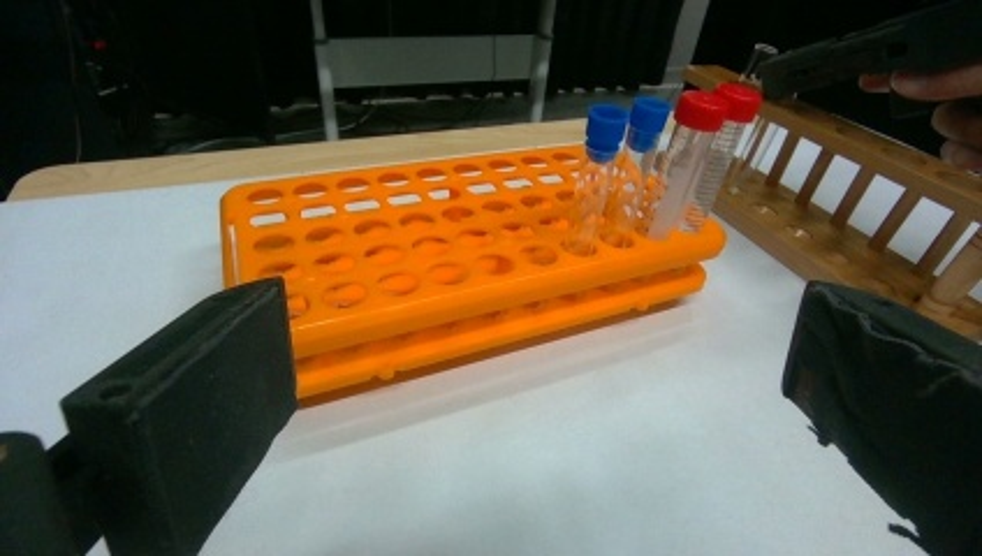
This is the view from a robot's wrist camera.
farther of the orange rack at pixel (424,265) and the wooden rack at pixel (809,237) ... the wooden rack
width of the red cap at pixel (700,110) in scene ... 1.9 cm
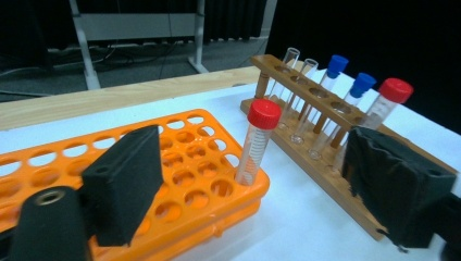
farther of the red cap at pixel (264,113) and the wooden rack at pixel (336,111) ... the wooden rack
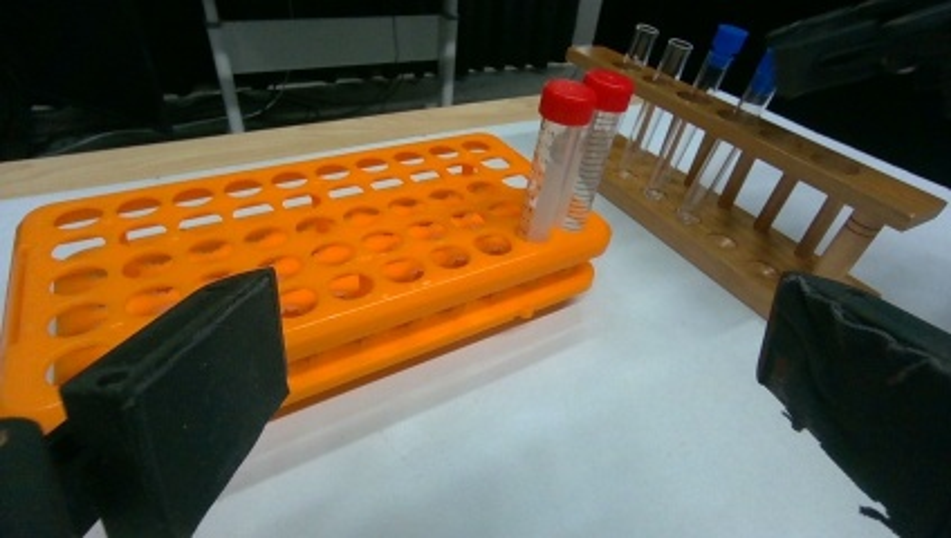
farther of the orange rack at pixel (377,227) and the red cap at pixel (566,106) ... the orange rack
